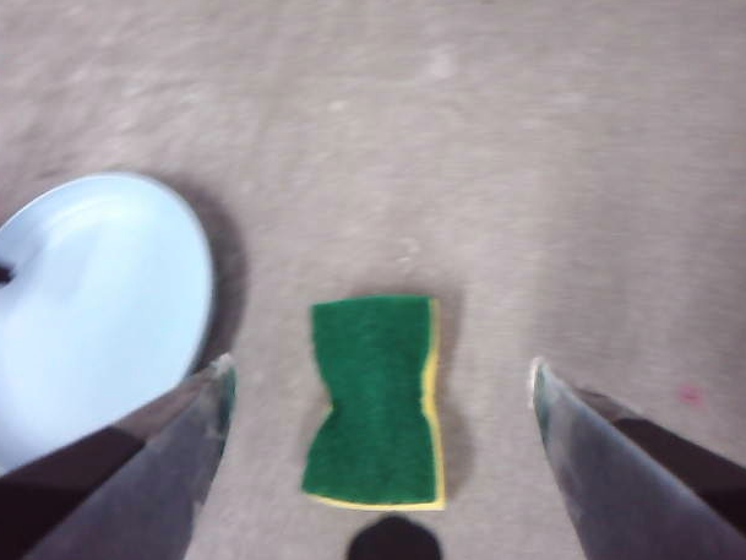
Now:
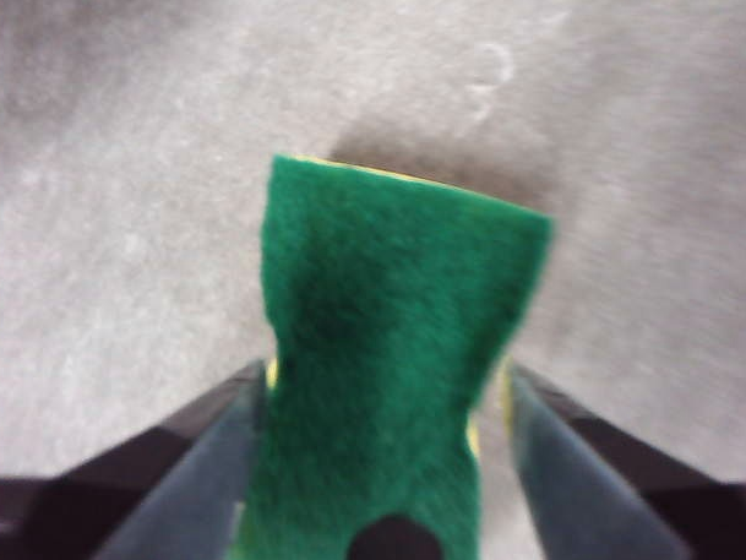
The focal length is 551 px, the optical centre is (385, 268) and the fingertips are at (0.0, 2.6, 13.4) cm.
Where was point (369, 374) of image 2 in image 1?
[368, 388]
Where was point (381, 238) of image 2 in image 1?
[357, 324]
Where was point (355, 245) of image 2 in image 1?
[348, 328]
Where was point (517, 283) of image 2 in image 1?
[423, 326]
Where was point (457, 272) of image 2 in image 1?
[393, 330]
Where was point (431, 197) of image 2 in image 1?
[375, 302]
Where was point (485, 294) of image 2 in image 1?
[409, 337]
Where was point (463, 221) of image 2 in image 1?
[391, 307]
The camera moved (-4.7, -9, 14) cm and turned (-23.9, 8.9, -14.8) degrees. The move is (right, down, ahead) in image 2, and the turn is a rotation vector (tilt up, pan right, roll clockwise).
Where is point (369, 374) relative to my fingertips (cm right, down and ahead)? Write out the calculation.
Same point in image 1: (368, 388)
Lens distortion: small
Without the rotation = (368, 388) rotated by (23.9, -8.9, 14.8) degrees = (280, 137)
Shift in y = 137 − 374 = -237 px
Pixels from centre = 137 − 268 = -131 px
Depth = (focal length × move down − pixels from centre × move ahead) ÷ shift = (551 × (-9) − (-131) × 14) ÷ (-237) = (-4959 − (-1834)) ÷ (-237) = -3125 ÷ (-237) = 13.2 cm
Right of the camera = (x − centre x) × depth ÷ focal length = (369 − 385) × 13.2 ÷ 551 = -0.4 cm
Down from the camera = (y − centre y) × depth ÷ focal length = (374 − 268) × 13.2 ÷ 551 = 2.5 cm
From the fingertips = (right, down, depth) − fingertips = (-0.4, 2.5, 13.2) − (0.0, 2.6, 13.4) = (-0.4, -0.1, -0.2) cm
Between the fingers? yes
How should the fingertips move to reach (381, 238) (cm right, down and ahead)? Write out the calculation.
Same point in image 1: (357, 324)
Lens distortion: small
Without the rotation = (357, 324) rotated by (23.9, -8.9, 14.8) degrees = (283, 67)
Shift in y = 67 − 238 = -171 px
Pixels from centre = 67 − 268 = -201 px
Depth = (focal length × move down − pixels from centre × move ahead) ÷ shift = (551 × (-9) − (-201) × 14) ÷ (-171) = (-4959 − (-2814)) ÷ (-171) = -2145 ÷ (-171) = 12.5 cm
Right of the camera = (x − centre x) × depth ÷ focal length = (381 − 385) × 12.5 ÷ 551 = -0.1 cm
Down from the camera = (y − centre y) × depth ÷ focal length = (238 − 268) × 12.5 ÷ 551 = -0.7 cm
From the fingertips = (right, down, depth) − fingertips = (-0.1, -0.7, 12.5) − (0.0, 2.6, 13.4) = (-0.1, -3.3, -0.9) cm
Between the fingers? no
